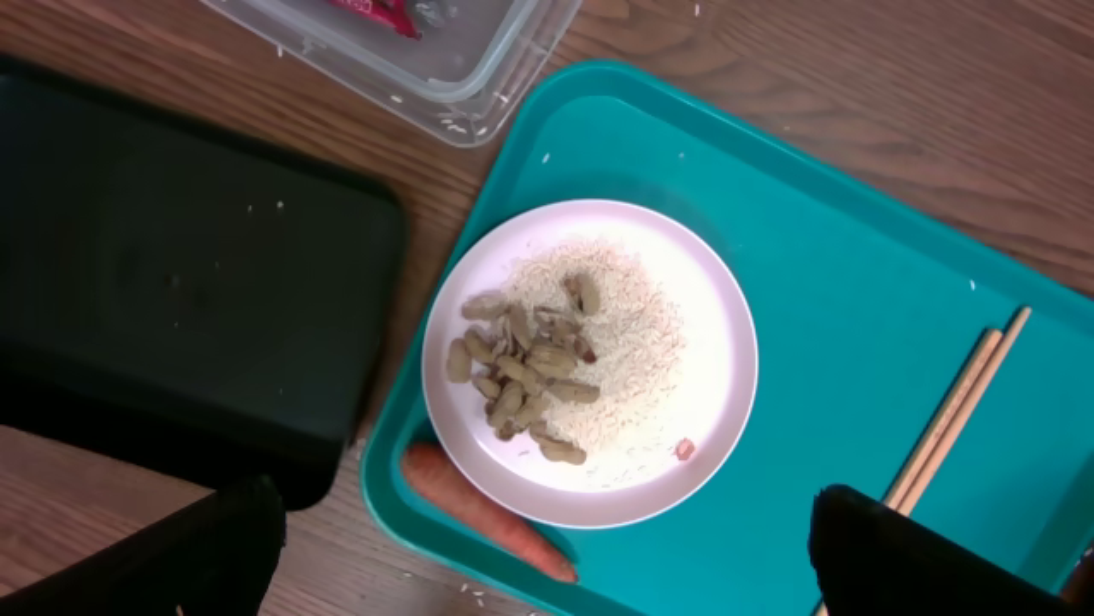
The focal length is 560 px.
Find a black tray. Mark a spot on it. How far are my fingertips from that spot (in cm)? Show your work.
Where the fingertips would meet: at (542, 506), depth ≈ 9.5 cm
Black tray: at (173, 291), depth ≈ 32.1 cm
Ahead = object depth − fingertip depth = 32.1 − 9.5 = 22.6 cm
Right of the fingertips ≈ -21.8 cm
Down from the fingertips ≈ -4.4 cm
Straight-line distance = √(ahead² + right² + down²) = √(22.6² + (-21.8)² + (-4.4)²) = 31.7 cm
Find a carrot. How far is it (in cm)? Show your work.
Pixel: (488, 515)
Edge pixels: (408, 452), (556, 579)
Apparent span = √((556 − 408)² + (579 − 452)²) = 195 px
Real span ≈ 11.7 cm
Depth = focal length × real span / apparent span = 560 × 11.7 / 195 = 33.6 cm
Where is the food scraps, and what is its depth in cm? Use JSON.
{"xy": [522, 377], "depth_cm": 30.6}
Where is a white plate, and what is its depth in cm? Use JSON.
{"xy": [718, 402], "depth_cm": 32.2}
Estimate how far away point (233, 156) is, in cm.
31.2
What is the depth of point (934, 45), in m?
0.309
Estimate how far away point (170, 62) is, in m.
0.309
